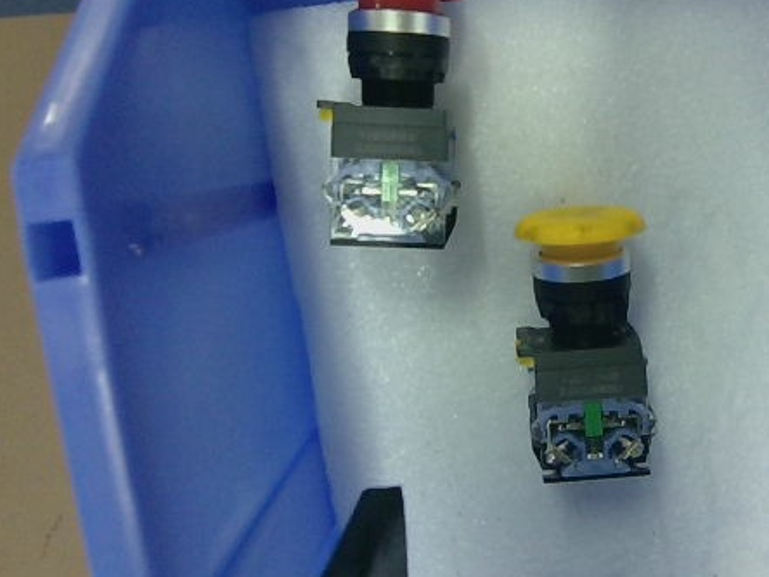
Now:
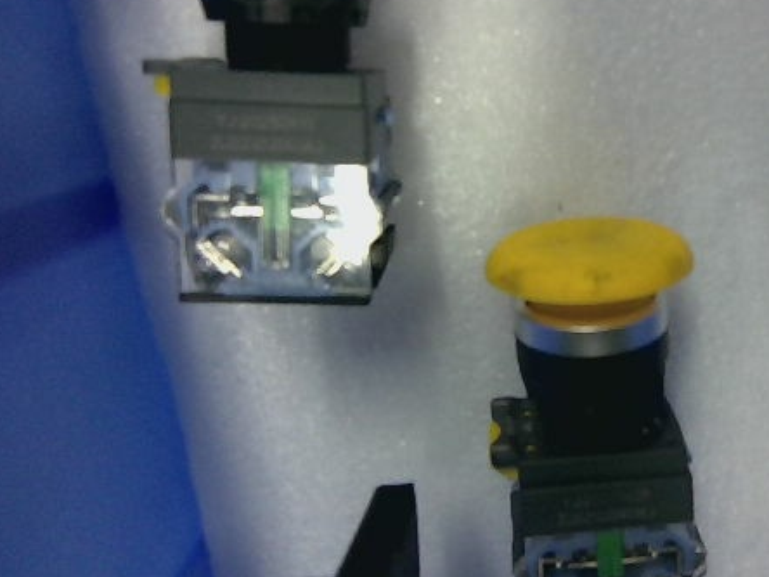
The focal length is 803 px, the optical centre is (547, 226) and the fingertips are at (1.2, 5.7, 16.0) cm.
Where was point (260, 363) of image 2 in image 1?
[364, 303]
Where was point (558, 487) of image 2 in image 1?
[559, 371]
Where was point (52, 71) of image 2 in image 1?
[241, 110]
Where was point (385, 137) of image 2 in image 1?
[453, 150]
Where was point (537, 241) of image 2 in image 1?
[547, 215]
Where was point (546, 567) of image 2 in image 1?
[552, 426]
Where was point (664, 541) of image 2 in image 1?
[628, 410]
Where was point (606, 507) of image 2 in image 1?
[590, 384]
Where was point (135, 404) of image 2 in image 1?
[283, 326]
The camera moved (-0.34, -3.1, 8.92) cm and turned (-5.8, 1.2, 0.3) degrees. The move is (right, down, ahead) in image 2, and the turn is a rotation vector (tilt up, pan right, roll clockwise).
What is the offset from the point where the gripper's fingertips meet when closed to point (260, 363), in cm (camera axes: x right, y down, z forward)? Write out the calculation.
In image 1: (364, 303)
Lens distortion: small
Without the rotation = (364, 303) rotated by (5.8, -1.2, -0.3) degrees = (347, 223)
Parallax in y = 223 − 363 = -140 px
Pixels from centre = 223 − 226 = -3 px
Depth = (focal length × move down − pixels from centre × move ahead) ÷ parallax = (803 × (-3.1) − (-3) × 8.92) ÷ (-140) = (-2489.3 − (-26.76)) ÷ (-140) = -2462.54 ÷ (-140) = 17.6 cm
Right of the camera = (x − centre x) × depth ÷ focal length = (260 − 547) × 17.6 ÷ 803 = -6.3 cm
Down from the camera = (y − centre y) × depth ÷ focal length = (363 − 226) × 17.6 ÷ 803 = 3.0 cm
From the fingertips = (right, down, depth) − fingertips = (-6.3, 3.0, 17.6) − (1.2, 5.7, 16.0) = (-7.5, -2.7, 1.6) cm
Between the fingers? no
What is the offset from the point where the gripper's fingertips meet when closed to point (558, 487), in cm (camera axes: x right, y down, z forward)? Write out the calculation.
In image 1: (559, 371)
Lens distortion: small
Without the rotation = (559, 371) rotated by (5.8, -1.2, -0.3) degrees = (543, 288)
Parallax in y = 288 − 487 = -199 px
Pixels from centre = 288 − 226 = 62 px
Depth = (focal length × move down − pixels from centre × move ahead) ÷ parallax = (803 × (-3.1) − 62 × 8.92) ÷ (-199) = (-2489.3 − 553.04) ÷ (-199) = -3042.34 ÷ (-199) = 15.3 cm
Right of the camera = (x − centre x) × depth ÷ focal length = (558 − 547) × 15.3 ÷ 803 = 0.2 cm
Down from the camera = (y − centre y) × depth ÷ focal length = (487 − 226) × 15.3 ÷ 803 = 5.0 cm
From the fingertips = (right, down, depth) − fingertips = (0.2, 5.0, 15.3) − (1.2, 5.7, 16.0) = (-1.0, -0.7, -0.7) cm
Between the fingers? yes
